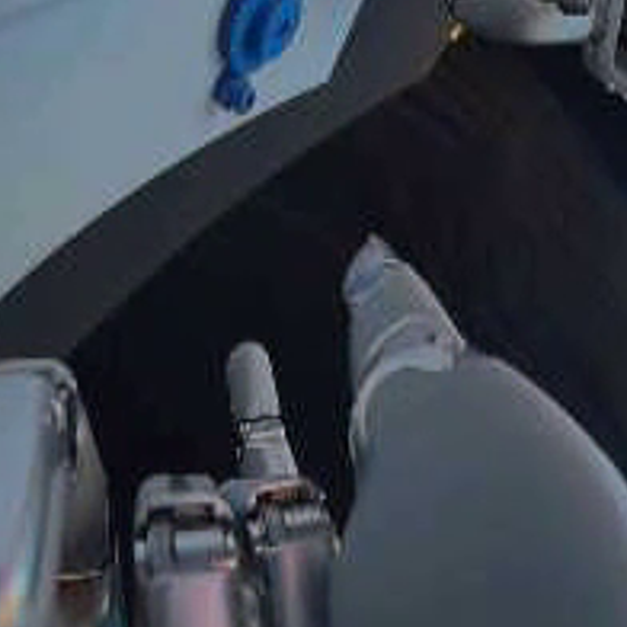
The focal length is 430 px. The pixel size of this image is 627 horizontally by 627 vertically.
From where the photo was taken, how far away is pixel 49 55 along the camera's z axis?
0.460ft

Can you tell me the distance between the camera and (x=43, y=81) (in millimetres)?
145

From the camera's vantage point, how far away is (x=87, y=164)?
0.647ft

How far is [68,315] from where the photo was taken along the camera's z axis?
0.265 m

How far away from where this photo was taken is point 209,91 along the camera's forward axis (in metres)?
0.251

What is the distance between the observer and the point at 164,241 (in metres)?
0.337
